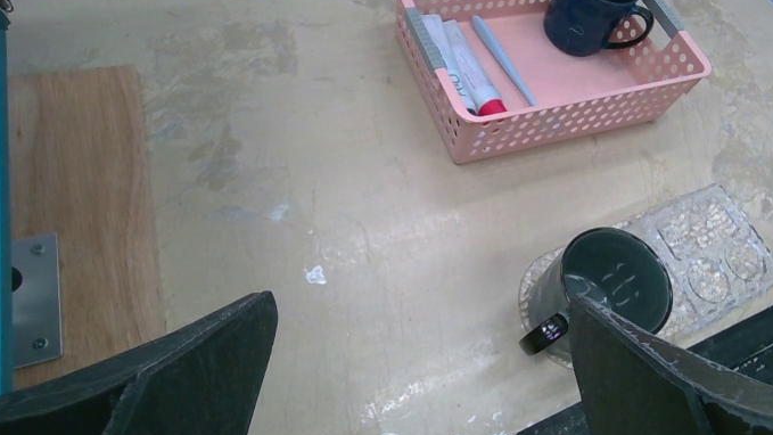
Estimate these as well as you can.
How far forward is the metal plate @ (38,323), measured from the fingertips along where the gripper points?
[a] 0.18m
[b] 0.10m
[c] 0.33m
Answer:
b
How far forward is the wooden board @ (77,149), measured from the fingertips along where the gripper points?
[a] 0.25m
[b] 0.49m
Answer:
a
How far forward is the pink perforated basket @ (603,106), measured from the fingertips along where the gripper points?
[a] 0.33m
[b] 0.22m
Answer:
a
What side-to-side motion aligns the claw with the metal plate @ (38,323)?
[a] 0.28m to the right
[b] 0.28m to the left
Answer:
b
